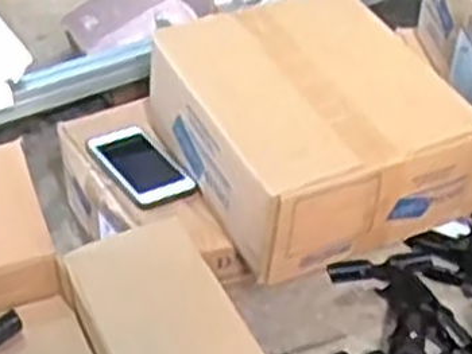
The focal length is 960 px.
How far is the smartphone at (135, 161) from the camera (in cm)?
118.7
